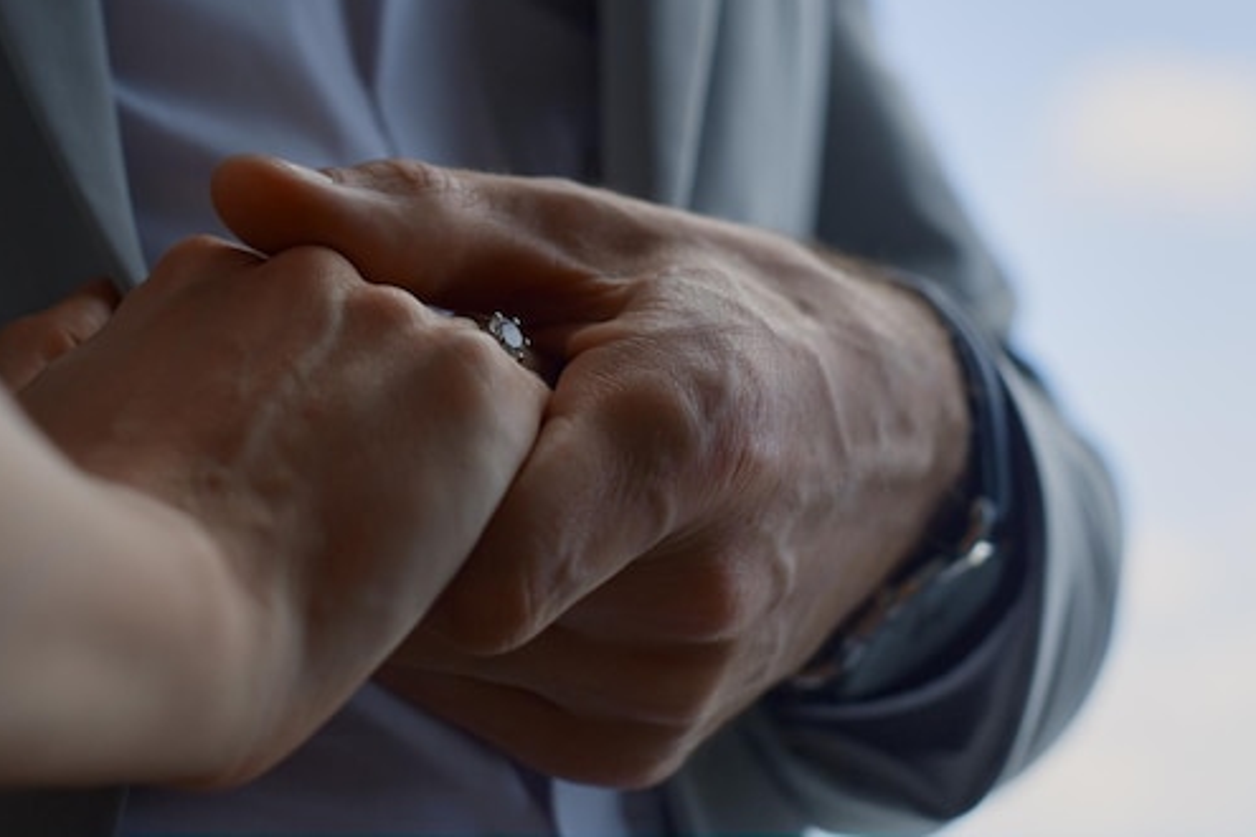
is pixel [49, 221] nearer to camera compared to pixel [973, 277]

yep

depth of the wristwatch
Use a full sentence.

Measured from the camera, the wristwatch is 18.9 inches away.

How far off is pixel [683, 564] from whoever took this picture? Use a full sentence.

Seen from the camera, pixel [683, 564] lies at a depth of 15.2 inches.

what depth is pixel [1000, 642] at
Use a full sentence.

From where the picture was taken, pixel [1000, 642] is about 19.4 inches away.

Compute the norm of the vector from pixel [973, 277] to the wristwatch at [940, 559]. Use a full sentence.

Between pixel [973, 277] and the wristwatch at [940, 559], the distance is 4.4 inches.

